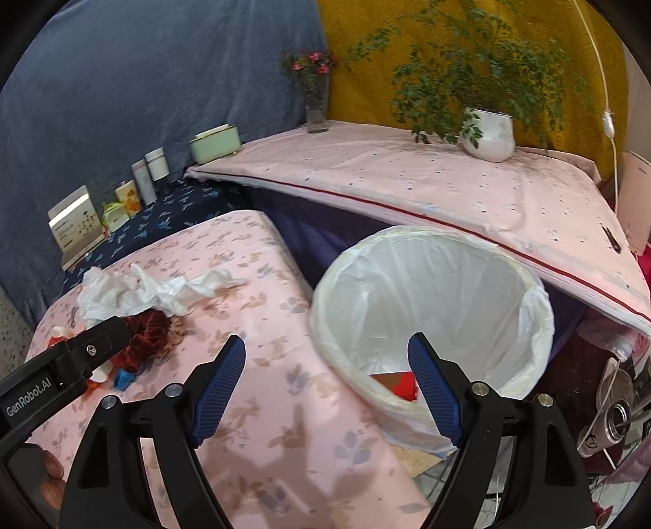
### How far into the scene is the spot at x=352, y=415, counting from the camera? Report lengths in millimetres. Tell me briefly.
The depth of the spot at x=352, y=415 is 166 mm.

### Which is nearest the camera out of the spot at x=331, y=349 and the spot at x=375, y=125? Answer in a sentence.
For the spot at x=331, y=349 versus the spot at x=375, y=125, closer to the camera is the spot at x=331, y=349.

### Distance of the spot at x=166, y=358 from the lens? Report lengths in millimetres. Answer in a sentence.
From where the picture was taken, the spot at x=166, y=358 is about 223 mm away.

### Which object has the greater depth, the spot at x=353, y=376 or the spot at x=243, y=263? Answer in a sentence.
As for the spot at x=353, y=376 and the spot at x=243, y=263, the farther away is the spot at x=243, y=263.

